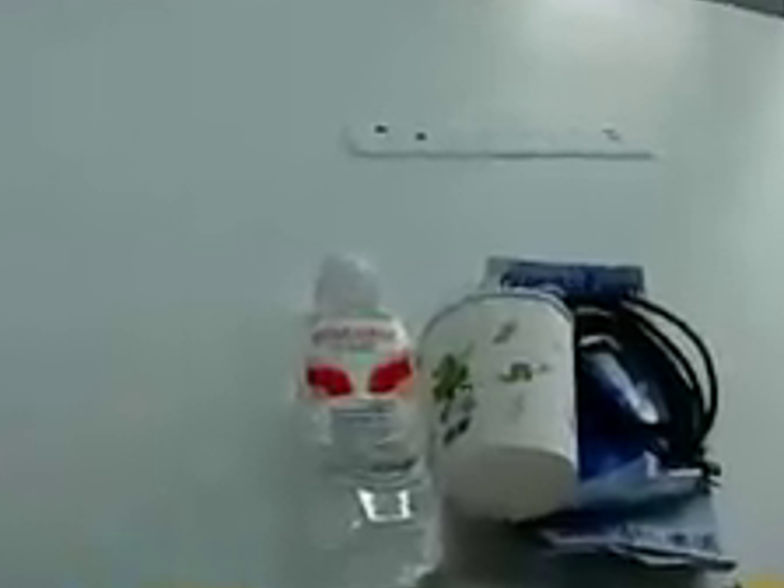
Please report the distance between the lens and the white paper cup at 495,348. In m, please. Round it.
Around 0.30 meters
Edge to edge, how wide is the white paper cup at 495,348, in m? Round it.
Around 0.06 meters
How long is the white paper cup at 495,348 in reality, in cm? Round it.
Around 10 centimeters
